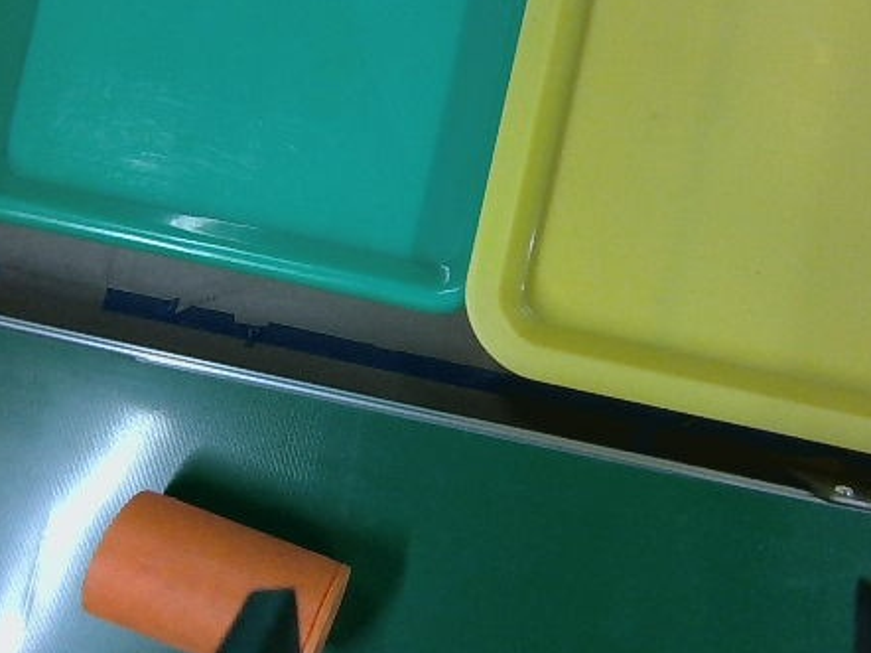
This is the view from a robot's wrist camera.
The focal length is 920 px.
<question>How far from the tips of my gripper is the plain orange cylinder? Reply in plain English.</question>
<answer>I'd put it at 20.6 centimetres.</answer>
